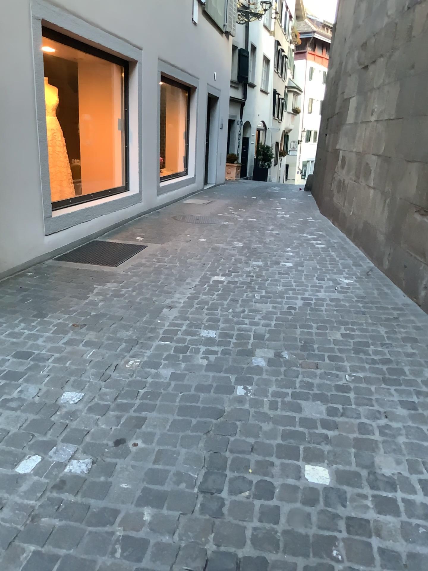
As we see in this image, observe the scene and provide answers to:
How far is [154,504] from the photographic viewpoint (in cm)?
163

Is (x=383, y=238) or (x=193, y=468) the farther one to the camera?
(x=383, y=238)

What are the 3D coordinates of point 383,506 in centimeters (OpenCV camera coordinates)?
(59, 78, 163)

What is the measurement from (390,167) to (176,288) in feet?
7.77

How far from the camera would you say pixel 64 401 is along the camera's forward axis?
222 cm

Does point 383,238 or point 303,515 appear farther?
point 383,238

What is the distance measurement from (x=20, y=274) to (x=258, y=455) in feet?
9.48

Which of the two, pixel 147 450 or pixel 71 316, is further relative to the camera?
pixel 71 316

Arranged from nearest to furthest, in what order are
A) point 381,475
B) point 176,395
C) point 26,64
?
point 381,475 < point 176,395 < point 26,64

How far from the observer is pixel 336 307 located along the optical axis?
3.44m

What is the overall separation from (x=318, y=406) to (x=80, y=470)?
1.09 metres

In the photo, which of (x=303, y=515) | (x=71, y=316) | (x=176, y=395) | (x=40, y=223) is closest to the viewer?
(x=303, y=515)

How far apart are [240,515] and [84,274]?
290 cm

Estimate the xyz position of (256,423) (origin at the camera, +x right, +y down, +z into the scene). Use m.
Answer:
(0.19, 0.63, 2.08)

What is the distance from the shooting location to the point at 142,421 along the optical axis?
2107 millimetres

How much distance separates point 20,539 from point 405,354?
7.03ft

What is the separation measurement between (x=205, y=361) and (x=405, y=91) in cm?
323

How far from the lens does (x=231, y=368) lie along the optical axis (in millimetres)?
2584

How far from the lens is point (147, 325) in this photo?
3.12 m

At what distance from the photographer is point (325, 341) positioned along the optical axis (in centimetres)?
290

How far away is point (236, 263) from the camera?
4.62 m

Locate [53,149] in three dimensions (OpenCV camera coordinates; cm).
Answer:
(-146, -119, 433)

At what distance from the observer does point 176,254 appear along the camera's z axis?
491cm
